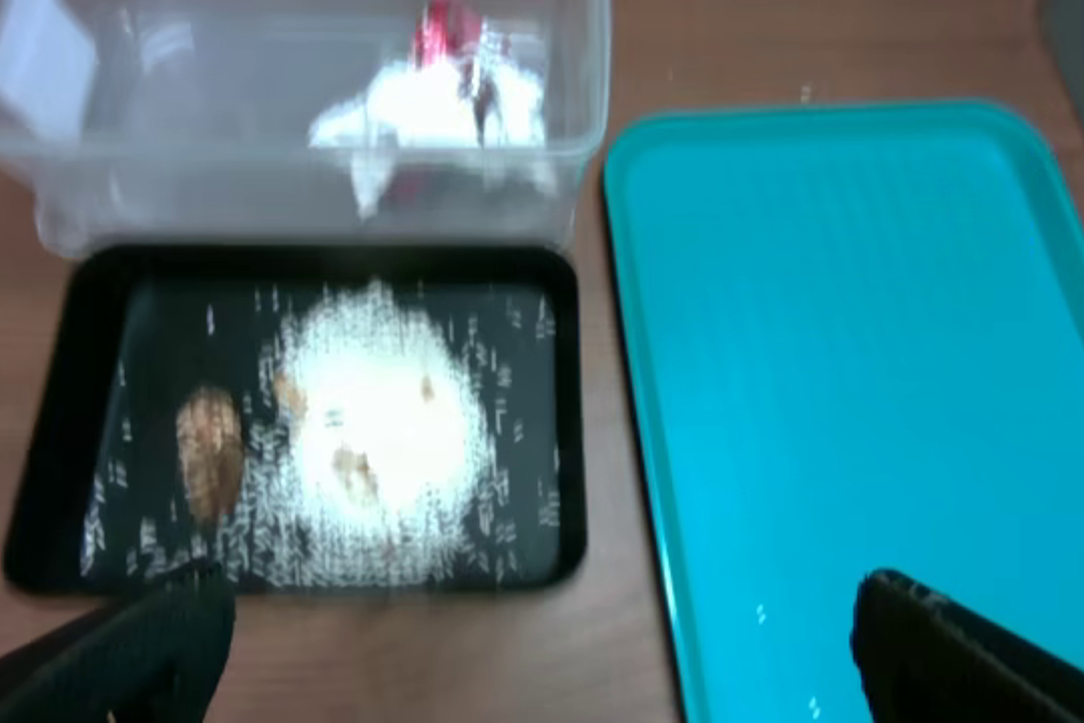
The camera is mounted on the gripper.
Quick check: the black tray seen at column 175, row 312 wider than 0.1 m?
Yes
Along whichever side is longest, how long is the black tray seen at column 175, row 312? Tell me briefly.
0.271 m.
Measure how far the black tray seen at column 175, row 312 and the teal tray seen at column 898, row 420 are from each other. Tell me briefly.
About 0.426 m.
